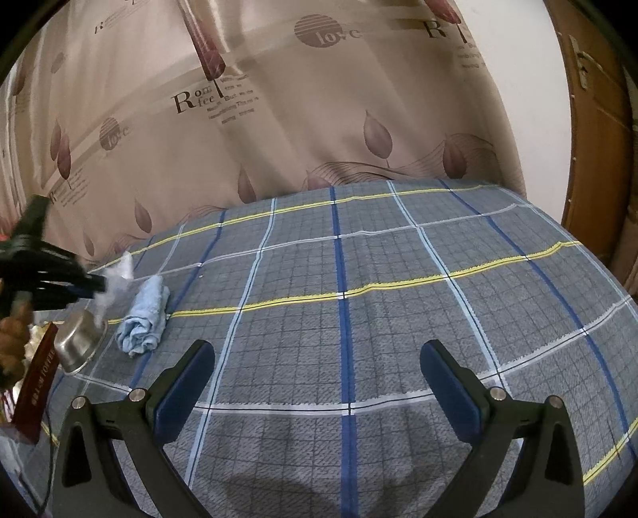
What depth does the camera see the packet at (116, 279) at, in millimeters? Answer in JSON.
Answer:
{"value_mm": 224}
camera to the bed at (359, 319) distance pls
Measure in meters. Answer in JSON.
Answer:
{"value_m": 0.195}
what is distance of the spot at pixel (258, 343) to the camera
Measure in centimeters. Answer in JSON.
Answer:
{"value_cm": 19.6}
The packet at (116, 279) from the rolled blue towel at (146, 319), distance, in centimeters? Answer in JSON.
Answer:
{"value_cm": 7.9}
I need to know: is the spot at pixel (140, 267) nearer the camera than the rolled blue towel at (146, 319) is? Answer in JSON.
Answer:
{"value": false}
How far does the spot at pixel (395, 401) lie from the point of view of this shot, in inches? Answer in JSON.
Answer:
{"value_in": 5.1}
